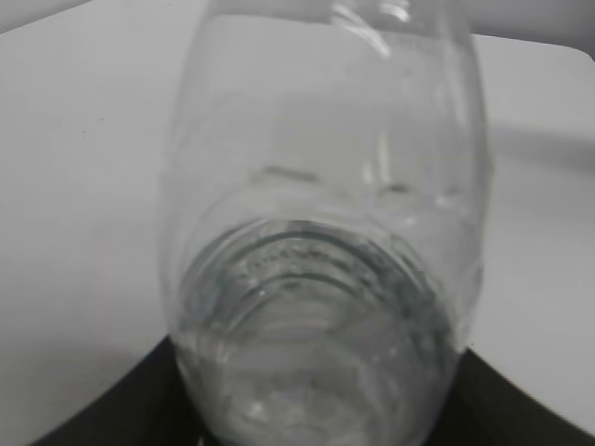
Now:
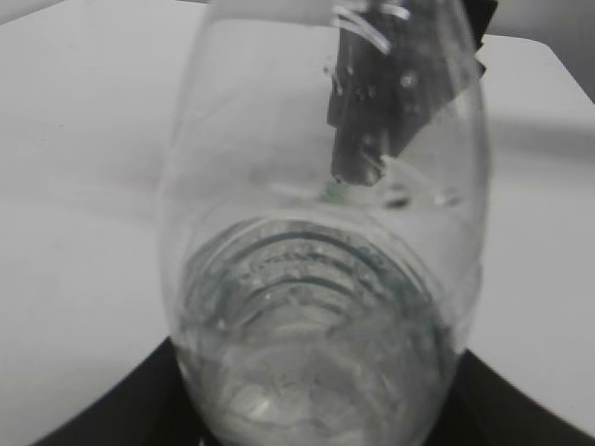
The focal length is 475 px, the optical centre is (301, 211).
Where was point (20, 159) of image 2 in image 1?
[60, 152]
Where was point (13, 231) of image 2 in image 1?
[52, 222]
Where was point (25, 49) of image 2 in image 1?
[66, 44]
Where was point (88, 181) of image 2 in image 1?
[125, 176]
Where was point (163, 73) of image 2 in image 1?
[198, 72]
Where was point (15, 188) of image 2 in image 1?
[55, 180]
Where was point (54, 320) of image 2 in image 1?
[91, 311]
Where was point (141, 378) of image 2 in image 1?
on the gripper
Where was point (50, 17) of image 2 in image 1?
[91, 14]
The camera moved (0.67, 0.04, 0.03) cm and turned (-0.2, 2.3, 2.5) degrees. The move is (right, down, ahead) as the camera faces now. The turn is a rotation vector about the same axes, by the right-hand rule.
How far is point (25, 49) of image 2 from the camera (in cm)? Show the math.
Match in image 1: (66, 44)
Lens distortion: small
With the camera's turn undone = (66, 44) rotated by (0.2, -2.3, -2.5) degrees = (34, 50)
Parallax in x = 34 - 25 = 9 px, too small to triangulate
Depth ≈ 38.3 cm
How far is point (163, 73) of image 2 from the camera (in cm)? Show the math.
Match in image 1: (198, 72)
Lens distortion: small
With the camera's turn undone = (198, 72) rotated by (0.2, -2.3, -2.5) degrees = (172, 74)
Parallax in x = 172 - 163 = 9 px, too small to triangulate
Depth ≈ 38.7 cm
